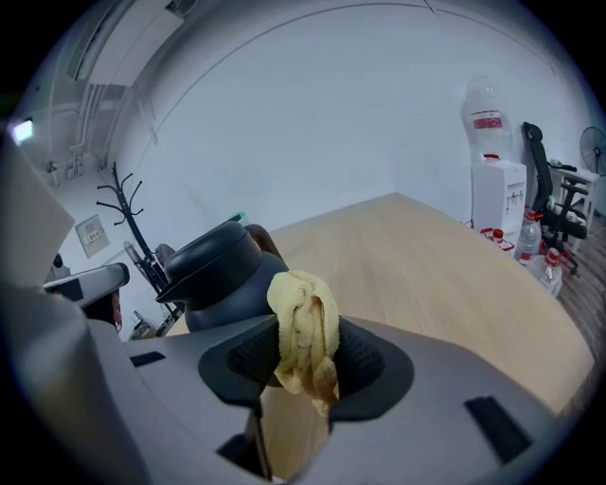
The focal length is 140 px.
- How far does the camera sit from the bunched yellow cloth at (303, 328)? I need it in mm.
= 90
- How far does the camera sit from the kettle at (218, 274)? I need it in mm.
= 104
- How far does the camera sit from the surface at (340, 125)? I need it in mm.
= 680
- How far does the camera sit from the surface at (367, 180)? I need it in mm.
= 786
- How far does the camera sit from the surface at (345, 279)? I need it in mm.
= 317
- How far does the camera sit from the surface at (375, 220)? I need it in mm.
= 541
